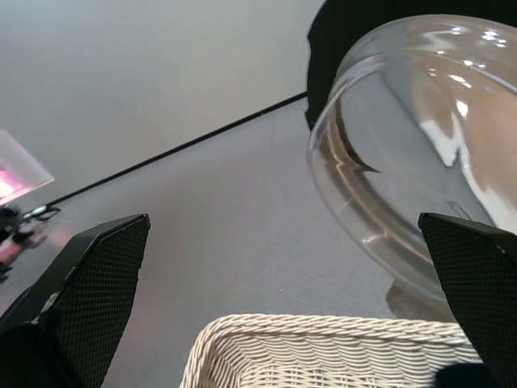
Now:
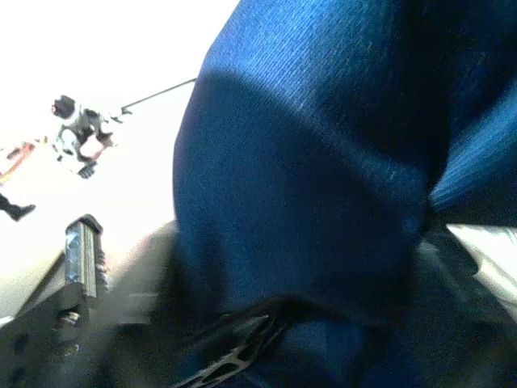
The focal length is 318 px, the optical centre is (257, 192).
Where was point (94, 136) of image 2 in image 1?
[10, 237]
